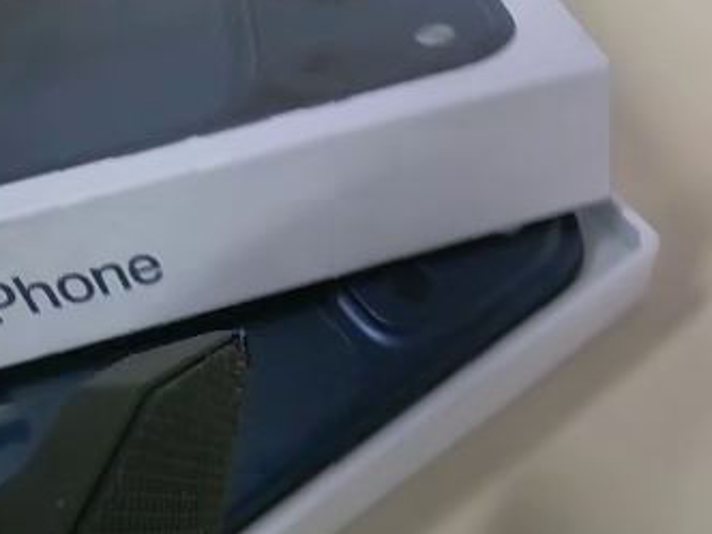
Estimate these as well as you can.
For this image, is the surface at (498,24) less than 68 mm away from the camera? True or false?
False

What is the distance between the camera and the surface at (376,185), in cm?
From the lens, the surface at (376,185) is about 13.4 cm away.

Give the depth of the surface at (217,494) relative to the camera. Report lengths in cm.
From the viewpoint of this photo, the surface at (217,494) is 8.9 cm away.

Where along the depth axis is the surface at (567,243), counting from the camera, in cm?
From the viewpoint of this photo, the surface at (567,243) is 14.7 cm away.

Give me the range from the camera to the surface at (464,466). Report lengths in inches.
The surface at (464,466) appears at a camera distance of 5.7 in.

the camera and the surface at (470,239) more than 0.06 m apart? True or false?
True

